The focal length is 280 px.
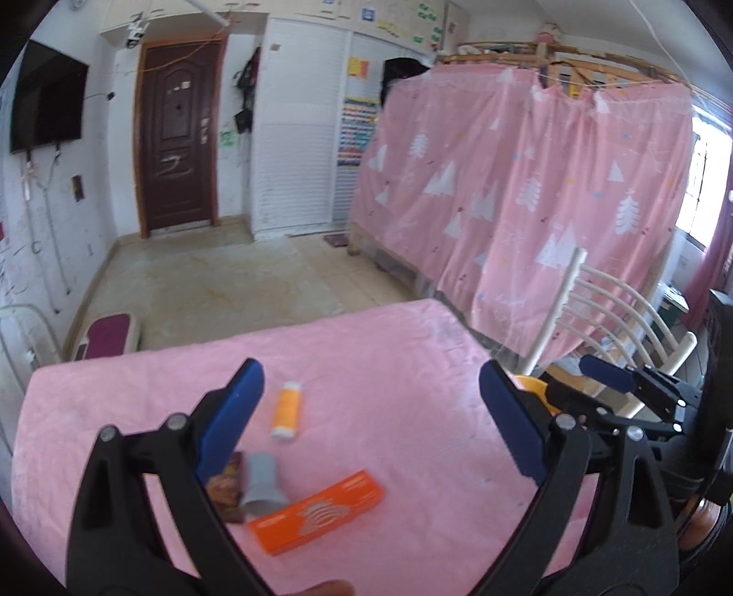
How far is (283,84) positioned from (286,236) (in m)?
1.372

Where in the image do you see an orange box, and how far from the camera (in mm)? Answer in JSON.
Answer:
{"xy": [316, 511], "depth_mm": 134}

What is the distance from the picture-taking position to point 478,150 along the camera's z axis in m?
1.275

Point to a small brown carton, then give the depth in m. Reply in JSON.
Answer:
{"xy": [227, 491], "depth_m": 0.139}

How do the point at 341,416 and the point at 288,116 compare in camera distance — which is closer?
the point at 341,416

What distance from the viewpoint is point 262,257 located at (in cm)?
209.8

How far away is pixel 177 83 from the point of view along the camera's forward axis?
1.642 metres

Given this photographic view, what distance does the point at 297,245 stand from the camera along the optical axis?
2.342 meters

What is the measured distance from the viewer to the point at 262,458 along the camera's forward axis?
0.166m

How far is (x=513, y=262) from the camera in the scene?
119.1cm

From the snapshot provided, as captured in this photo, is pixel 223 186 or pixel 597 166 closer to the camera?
pixel 597 166

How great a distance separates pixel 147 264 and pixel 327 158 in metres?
1.817

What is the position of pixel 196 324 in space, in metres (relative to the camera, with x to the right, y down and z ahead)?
(-0.957, 0.194, 1.341)

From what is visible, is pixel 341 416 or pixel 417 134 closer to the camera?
pixel 341 416

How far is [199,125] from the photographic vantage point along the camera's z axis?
2020 mm

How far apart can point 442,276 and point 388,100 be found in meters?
1.372

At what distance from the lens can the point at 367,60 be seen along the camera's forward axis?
1997 mm

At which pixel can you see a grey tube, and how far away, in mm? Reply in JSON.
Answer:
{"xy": [263, 480], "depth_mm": 148}

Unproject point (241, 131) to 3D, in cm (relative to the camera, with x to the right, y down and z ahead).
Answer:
(-106.6, -130.3, 189.2)

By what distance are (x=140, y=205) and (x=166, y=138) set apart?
2.286 feet

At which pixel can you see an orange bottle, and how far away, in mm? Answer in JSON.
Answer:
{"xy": [286, 411], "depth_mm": 211}
